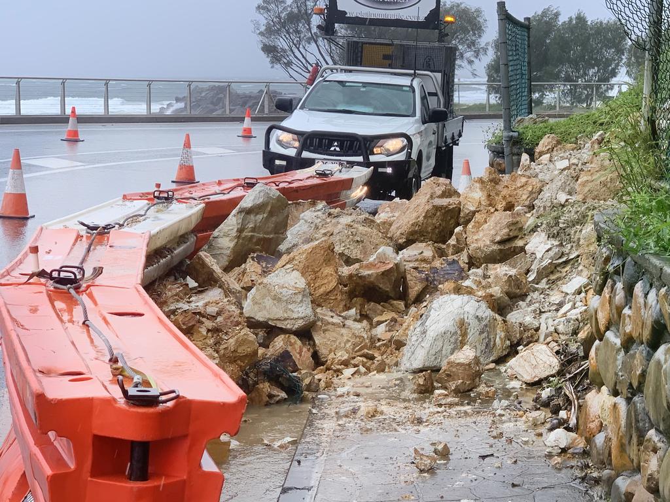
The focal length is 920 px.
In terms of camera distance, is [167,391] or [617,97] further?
[617,97]

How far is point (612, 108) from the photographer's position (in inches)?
277

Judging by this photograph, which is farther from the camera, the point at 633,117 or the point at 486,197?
the point at 486,197

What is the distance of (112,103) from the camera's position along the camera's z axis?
99.2 ft

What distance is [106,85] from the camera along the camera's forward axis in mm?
29453

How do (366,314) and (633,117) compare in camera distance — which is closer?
(633,117)

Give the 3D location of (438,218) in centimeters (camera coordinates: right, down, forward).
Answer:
(96, -30, 851)

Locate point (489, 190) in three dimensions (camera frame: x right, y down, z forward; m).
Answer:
(1.44, -0.56, 8.60)

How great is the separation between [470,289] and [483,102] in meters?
34.1

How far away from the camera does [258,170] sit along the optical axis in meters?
17.9

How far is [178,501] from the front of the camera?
9.32ft

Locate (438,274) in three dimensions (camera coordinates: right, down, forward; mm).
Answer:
(820, 185, 7344)

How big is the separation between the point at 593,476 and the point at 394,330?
262 centimetres

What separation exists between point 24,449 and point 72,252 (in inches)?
90.0

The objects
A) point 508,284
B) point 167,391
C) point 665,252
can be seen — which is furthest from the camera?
point 508,284

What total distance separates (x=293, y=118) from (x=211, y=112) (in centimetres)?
2125

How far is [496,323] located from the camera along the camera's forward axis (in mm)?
5910

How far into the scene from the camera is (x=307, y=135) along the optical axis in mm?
12273

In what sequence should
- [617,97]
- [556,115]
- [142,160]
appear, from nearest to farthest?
[617,97], [142,160], [556,115]

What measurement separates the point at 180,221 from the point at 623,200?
3.45 metres

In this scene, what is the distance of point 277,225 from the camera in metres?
8.09

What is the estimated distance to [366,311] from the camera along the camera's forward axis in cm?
698

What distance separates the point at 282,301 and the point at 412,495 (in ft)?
7.65
